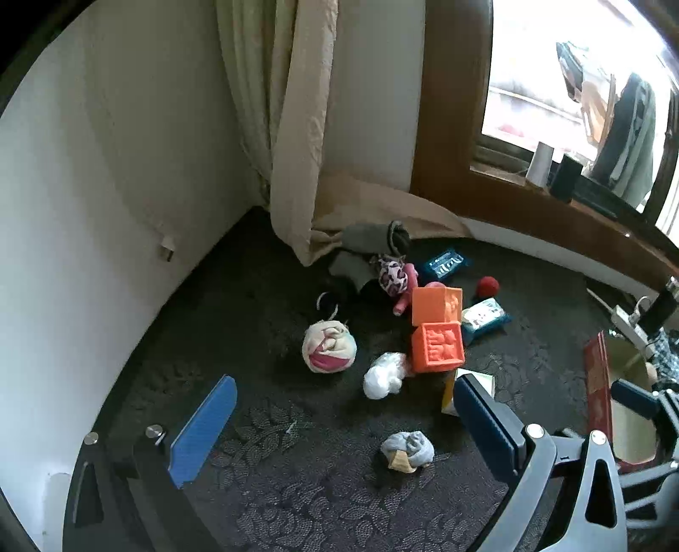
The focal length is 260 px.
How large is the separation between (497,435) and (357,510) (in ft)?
0.765

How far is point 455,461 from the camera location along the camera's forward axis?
0.243 meters

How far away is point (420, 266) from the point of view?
44.6 cm

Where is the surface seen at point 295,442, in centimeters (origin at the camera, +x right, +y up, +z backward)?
(-5.5, -16.7, -26.5)

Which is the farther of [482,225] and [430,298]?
[482,225]

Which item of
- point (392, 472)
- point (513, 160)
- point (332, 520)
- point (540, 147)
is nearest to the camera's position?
point (332, 520)

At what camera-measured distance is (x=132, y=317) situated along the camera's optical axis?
12.77 inches

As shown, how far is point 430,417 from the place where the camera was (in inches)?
11.19

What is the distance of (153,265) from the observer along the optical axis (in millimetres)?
354

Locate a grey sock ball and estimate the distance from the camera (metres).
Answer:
[408, 451], 0.230 metres

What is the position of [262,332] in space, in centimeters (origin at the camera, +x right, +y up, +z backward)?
(-11.7, -5.1, -37.0)

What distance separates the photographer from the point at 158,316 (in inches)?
15.04

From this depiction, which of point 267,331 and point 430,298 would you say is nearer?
point 430,298

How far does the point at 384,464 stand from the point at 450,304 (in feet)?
0.719

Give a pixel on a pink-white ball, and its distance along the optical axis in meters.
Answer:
(329, 346), 0.313 meters

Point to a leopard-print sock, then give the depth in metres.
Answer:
(393, 276), 0.347 metres

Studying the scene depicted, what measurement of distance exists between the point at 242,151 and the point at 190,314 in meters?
0.380

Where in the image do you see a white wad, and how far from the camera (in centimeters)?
[384,376], 28.3 centimeters

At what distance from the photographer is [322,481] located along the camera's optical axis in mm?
234

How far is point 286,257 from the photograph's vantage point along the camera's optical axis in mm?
484

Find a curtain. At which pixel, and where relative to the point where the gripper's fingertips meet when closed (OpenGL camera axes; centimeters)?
[293, 149], offset (-6.8, 24.0, -18.4)

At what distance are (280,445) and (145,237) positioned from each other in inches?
14.47
